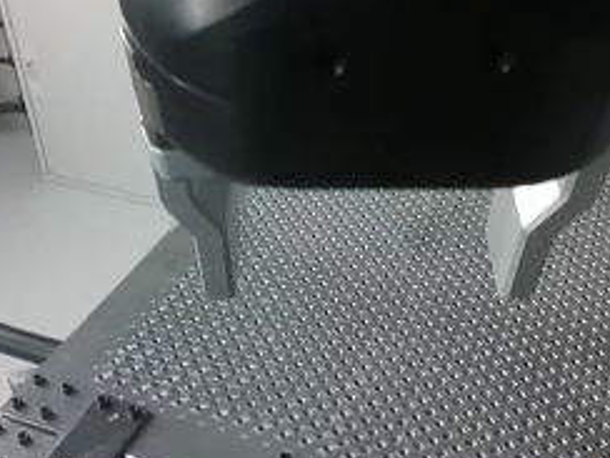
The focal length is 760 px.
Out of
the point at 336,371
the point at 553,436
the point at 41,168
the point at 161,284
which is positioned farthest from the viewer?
the point at 41,168

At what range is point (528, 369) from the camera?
2.297 feet

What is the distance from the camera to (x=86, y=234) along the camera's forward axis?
1.987 m

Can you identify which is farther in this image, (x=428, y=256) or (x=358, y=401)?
(x=428, y=256)

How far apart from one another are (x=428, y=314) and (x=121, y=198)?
150.6 centimetres

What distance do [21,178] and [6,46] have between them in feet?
1.302

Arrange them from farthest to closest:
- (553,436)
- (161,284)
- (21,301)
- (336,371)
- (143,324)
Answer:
(21,301)
(161,284)
(143,324)
(336,371)
(553,436)

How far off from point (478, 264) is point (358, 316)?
6.36 inches

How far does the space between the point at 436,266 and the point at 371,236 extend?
0.288 ft

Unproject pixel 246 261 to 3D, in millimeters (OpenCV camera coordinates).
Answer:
(-65, 36, 834)

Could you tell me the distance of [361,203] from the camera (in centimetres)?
92.7

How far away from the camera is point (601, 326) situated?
0.747 metres

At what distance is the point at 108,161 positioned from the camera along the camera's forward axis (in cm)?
206.3

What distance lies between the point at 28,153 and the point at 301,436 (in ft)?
6.304

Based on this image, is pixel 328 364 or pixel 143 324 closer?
pixel 328 364

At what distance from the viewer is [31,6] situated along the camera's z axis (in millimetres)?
1853

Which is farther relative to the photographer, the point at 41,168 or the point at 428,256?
the point at 41,168

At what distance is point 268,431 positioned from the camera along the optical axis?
640mm

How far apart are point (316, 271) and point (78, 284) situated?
1.153 metres

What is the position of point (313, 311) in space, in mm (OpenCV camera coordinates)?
(9, 84, 767)

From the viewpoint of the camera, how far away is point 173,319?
75.8cm

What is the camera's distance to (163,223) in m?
2.024

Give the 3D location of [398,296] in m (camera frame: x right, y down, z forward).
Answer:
(0.097, 0.070, 0.786)
